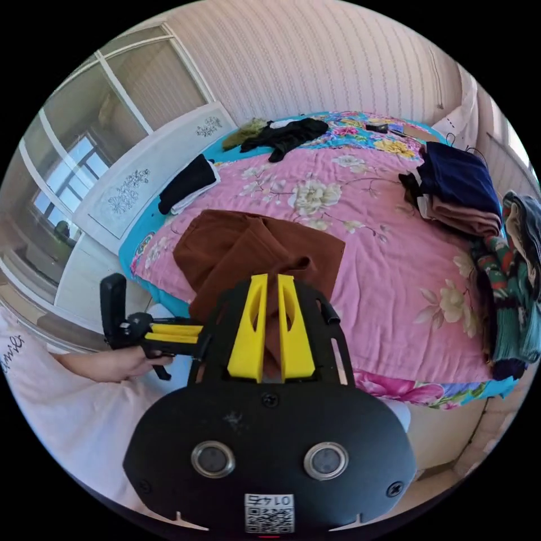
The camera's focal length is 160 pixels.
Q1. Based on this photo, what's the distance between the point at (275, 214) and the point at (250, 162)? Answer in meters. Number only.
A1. 0.426

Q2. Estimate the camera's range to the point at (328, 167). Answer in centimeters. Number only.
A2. 42.2

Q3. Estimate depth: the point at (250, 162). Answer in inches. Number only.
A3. 24.1

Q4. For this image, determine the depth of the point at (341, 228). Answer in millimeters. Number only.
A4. 307

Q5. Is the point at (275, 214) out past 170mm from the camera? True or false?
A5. true

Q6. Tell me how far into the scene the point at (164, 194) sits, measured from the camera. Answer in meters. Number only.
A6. 0.575

